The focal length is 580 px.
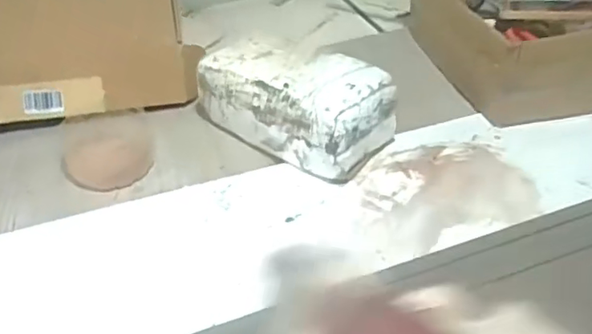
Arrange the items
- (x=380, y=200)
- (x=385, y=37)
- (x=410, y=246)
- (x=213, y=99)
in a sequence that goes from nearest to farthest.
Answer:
1. (x=410, y=246)
2. (x=380, y=200)
3. (x=213, y=99)
4. (x=385, y=37)

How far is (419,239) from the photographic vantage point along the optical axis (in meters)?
0.613

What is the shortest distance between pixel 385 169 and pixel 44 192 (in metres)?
0.412

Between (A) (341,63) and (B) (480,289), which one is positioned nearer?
(B) (480,289)

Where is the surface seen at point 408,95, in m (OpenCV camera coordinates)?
(0.161, -0.101, 0.832)

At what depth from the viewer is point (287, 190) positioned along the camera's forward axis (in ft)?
2.254

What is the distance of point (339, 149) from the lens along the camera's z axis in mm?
651

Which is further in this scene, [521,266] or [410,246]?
[410,246]

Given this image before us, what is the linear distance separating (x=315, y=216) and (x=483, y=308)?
10.22 inches

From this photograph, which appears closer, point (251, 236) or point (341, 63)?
point (251, 236)

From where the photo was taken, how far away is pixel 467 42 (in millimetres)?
786

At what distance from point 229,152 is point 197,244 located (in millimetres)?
163

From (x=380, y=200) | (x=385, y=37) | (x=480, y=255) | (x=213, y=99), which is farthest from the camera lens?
(x=385, y=37)

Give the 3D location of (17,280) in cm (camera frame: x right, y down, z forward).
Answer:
(-28.5, 11.6, 59.7)

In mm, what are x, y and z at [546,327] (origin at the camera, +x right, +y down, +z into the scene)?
(180, 115, 420)

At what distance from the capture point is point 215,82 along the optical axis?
0.751m

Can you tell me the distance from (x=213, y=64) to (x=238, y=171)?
13.9 cm

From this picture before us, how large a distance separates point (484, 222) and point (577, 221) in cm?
11.7

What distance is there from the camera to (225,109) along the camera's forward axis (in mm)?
763

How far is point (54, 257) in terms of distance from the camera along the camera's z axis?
62.4 cm

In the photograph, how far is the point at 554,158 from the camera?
72.5 cm

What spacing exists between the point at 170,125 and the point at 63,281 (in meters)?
0.248

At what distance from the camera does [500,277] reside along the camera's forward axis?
18.22 inches
